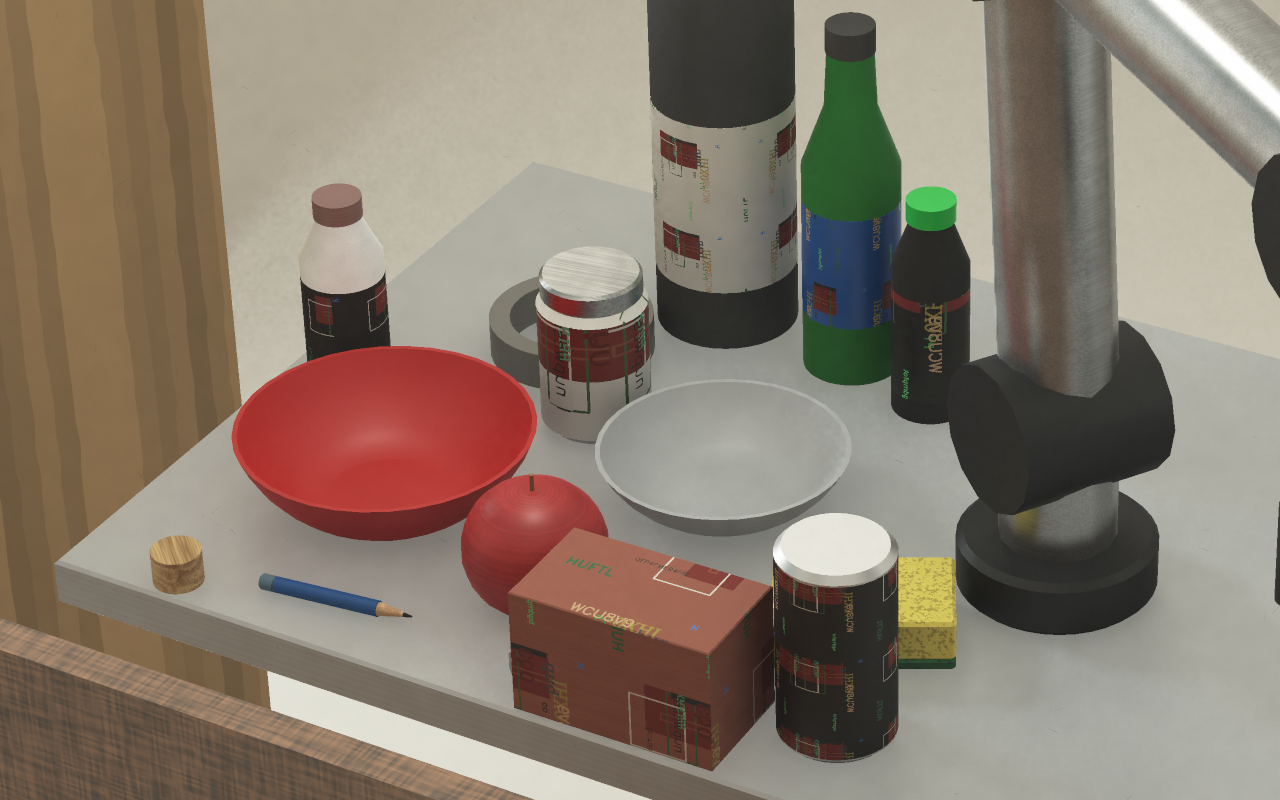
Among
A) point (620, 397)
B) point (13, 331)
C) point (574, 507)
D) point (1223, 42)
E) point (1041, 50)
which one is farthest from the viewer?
point (13, 331)

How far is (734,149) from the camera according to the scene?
2.602m

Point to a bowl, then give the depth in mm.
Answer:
(384, 439), 2588 mm

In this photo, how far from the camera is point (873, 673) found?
229.1cm

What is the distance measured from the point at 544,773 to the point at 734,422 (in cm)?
95.4

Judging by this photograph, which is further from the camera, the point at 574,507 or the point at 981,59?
the point at 981,59

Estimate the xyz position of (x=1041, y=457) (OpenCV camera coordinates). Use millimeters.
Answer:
(217, 31, 2349)

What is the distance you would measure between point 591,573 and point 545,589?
0.093 ft

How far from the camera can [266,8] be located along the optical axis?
461.4 cm

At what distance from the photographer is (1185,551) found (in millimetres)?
2478

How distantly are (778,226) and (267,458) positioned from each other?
34.9 cm

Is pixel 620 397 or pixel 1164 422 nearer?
pixel 1164 422

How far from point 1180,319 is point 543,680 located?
5.846ft

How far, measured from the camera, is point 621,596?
7.621ft

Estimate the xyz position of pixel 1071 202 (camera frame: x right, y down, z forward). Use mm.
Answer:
(229, -105, 2303)

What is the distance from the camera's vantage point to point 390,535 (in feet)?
8.116

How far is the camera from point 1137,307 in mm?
4048

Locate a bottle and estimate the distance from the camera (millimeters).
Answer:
(342, 276), 2590 millimeters

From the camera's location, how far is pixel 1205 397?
261.4 centimetres
